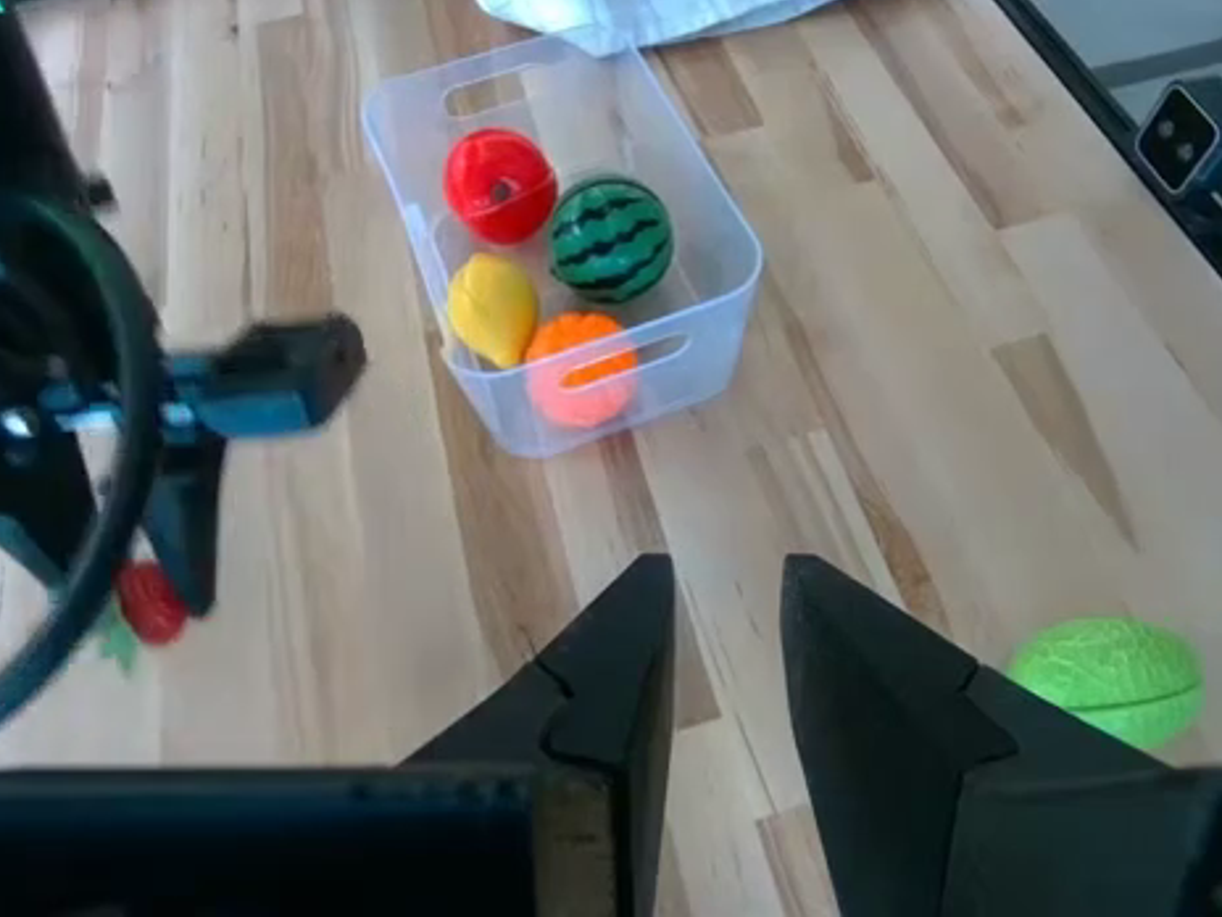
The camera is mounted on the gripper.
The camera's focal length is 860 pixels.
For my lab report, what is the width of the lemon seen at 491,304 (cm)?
About 4.3 centimeters across.
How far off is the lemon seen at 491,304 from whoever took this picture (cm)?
About 39.0 centimeters from the camera.
